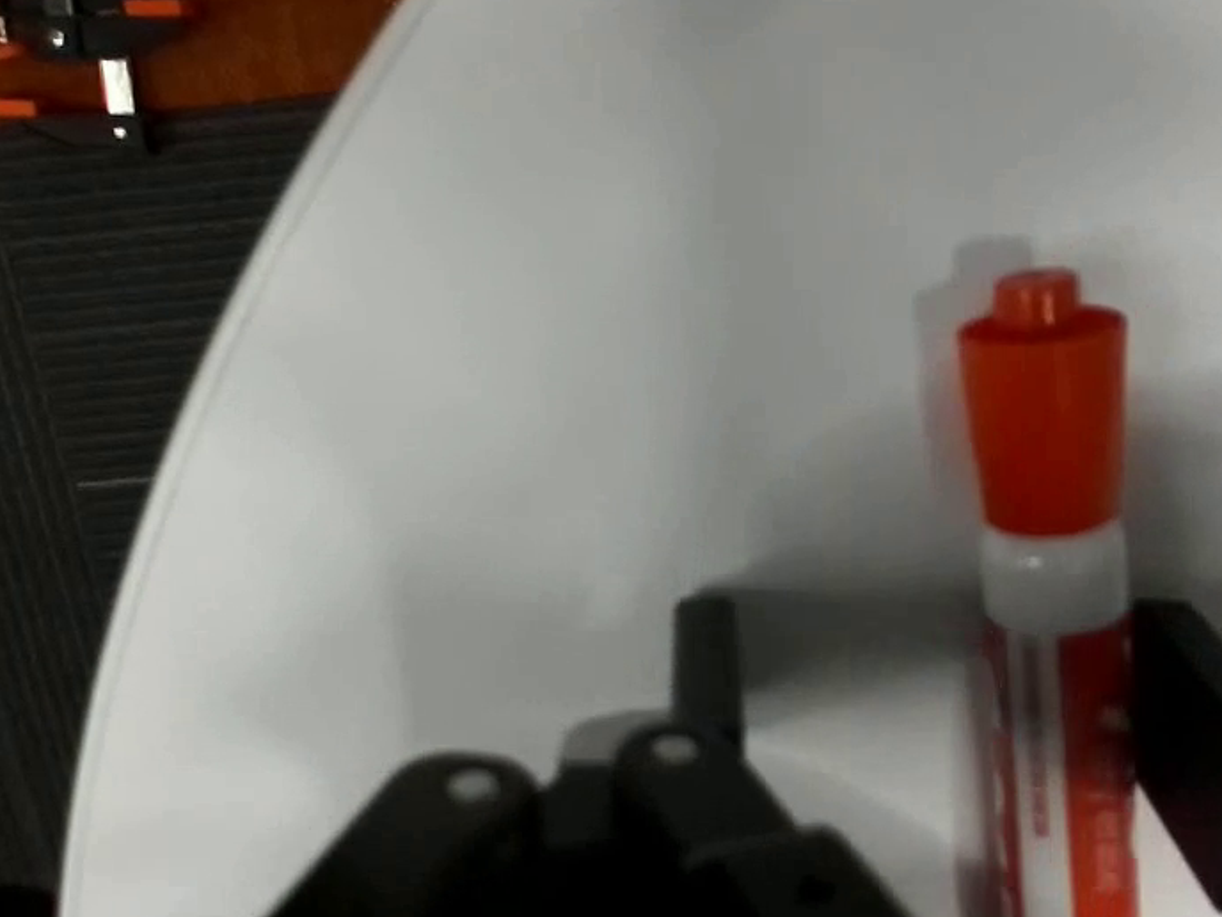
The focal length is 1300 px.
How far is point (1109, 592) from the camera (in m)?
0.152
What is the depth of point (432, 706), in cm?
16.2
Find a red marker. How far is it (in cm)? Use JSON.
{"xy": [1039, 347], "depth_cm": 13.9}
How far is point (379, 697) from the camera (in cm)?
16.1
